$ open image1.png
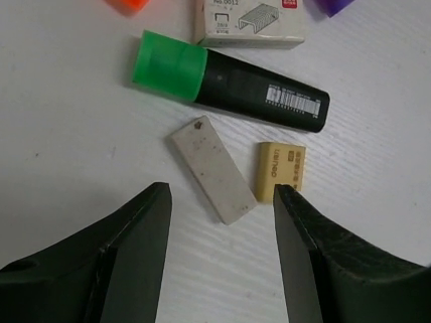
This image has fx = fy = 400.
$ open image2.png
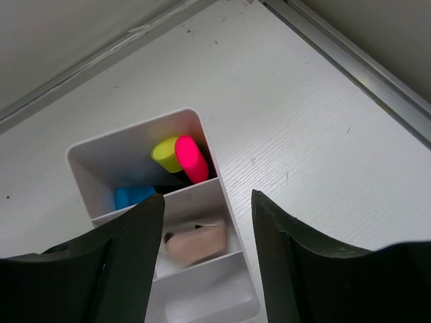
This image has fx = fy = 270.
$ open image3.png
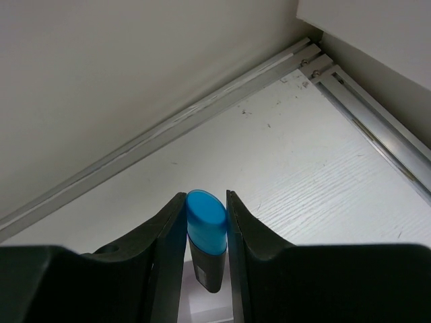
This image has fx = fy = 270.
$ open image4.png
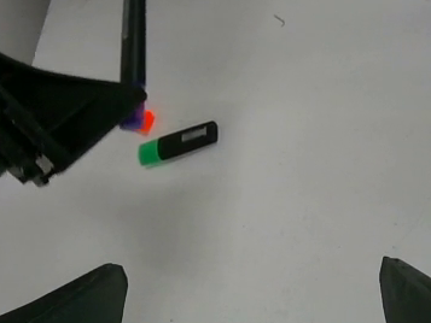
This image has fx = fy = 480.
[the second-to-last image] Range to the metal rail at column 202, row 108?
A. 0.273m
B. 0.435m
B. 0.435m
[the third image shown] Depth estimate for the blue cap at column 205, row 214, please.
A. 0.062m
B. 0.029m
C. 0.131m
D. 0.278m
C. 0.131m
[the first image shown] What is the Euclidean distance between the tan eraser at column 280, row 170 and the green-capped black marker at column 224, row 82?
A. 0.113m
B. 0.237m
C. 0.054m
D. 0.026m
C. 0.054m
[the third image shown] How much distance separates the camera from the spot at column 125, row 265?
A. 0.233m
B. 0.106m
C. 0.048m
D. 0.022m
C. 0.048m
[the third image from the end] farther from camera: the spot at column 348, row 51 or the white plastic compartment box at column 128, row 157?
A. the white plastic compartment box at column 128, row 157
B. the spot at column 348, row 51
B. the spot at column 348, row 51
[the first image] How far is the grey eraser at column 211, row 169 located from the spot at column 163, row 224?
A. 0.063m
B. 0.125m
A. 0.063m
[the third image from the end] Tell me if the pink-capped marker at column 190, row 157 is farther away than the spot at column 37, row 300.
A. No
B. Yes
B. Yes
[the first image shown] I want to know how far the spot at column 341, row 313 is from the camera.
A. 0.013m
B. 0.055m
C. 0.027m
B. 0.055m
